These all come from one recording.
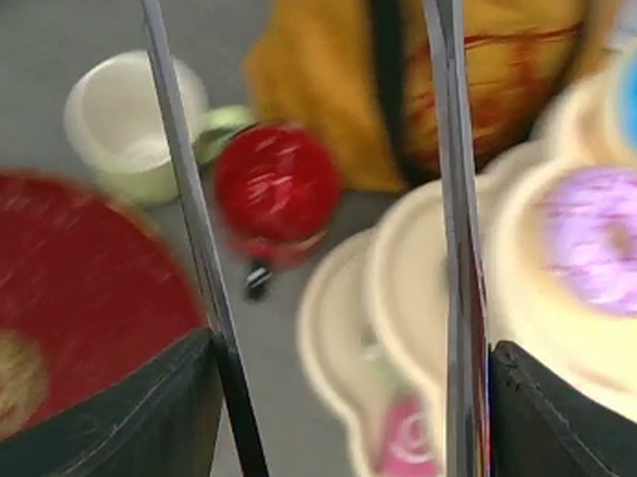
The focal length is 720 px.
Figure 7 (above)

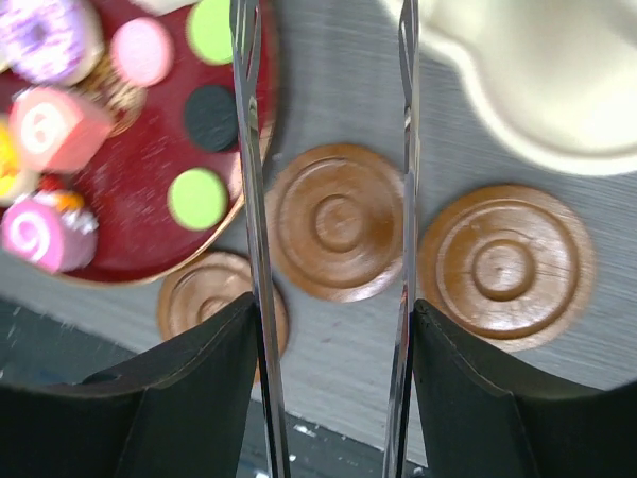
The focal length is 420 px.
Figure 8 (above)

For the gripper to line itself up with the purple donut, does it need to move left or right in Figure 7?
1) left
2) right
2
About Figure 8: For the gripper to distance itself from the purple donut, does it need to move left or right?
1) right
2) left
1
